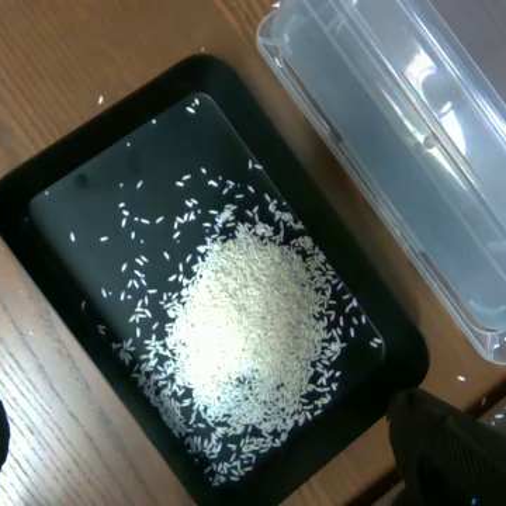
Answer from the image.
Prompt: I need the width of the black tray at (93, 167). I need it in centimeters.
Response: About 19.6 centimeters.

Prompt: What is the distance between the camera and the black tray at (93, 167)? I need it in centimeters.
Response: About 32.7 centimeters.

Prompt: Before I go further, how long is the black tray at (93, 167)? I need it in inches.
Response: About 11.6 inches.

